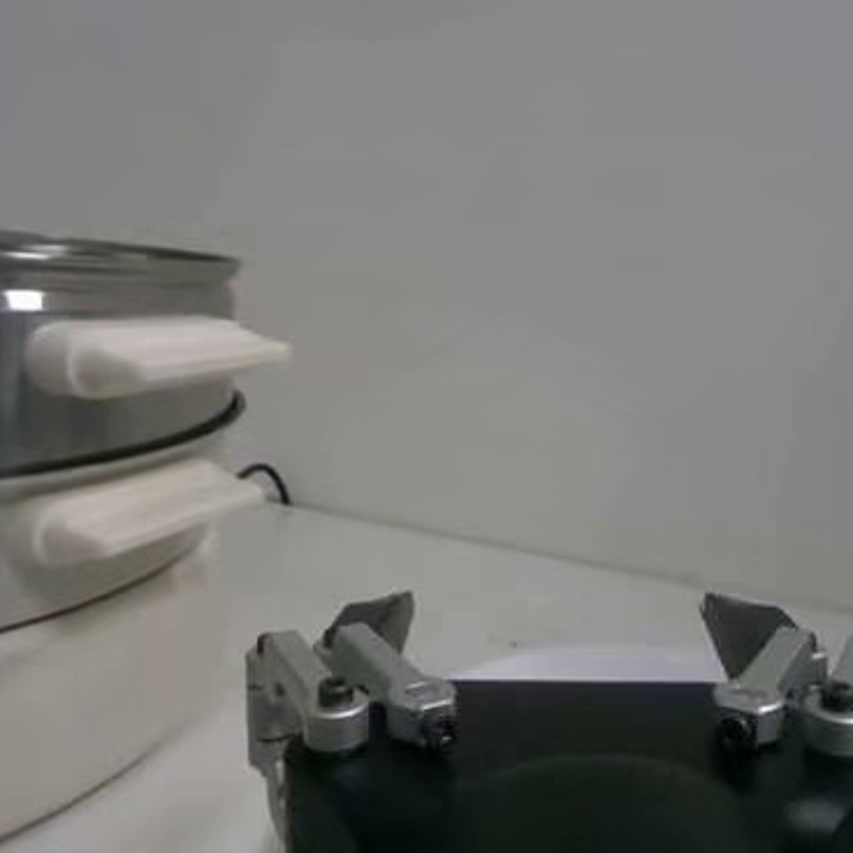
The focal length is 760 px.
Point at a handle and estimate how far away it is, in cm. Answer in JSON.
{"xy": [96, 360], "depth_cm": 23.9}
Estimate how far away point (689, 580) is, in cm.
59.0
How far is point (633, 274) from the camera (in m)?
0.560
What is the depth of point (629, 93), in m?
0.538
